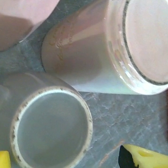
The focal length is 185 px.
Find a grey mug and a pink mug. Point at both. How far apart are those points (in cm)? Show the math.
Grey mug: pixel (52, 130), depth: about 10.6 cm
Pink mug: pixel (115, 43), depth: about 11.1 cm
Difference across the image: about 6.4 cm
Depth difference = 11.1 - 10.6 = 0.5 cm
Distance = sqrt(difference across the image^2 + depth difference^2) = sqrt(6.4^2 + 0.5^2) = 6.4 cm
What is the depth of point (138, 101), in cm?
28.4
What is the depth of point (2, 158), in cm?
8.0
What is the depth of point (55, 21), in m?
0.218
